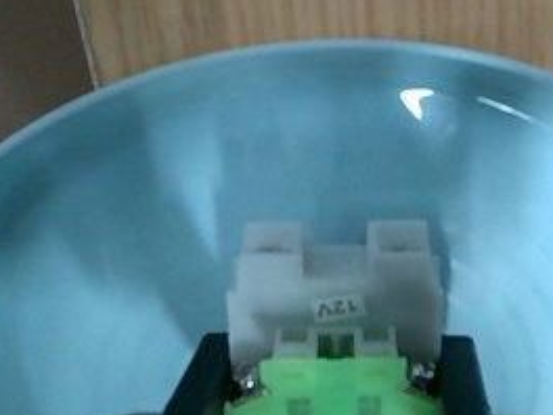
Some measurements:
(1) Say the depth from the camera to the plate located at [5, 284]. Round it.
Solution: 16 cm
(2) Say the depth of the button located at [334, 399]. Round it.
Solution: 14 cm
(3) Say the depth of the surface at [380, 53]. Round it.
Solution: 13 cm
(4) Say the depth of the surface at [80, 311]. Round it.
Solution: 17 cm
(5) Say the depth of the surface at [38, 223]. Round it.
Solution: 15 cm
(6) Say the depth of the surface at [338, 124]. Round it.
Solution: 14 cm
